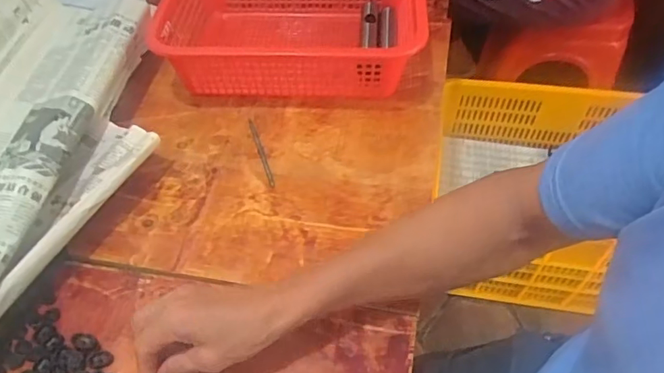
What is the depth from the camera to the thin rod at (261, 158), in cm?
59.7
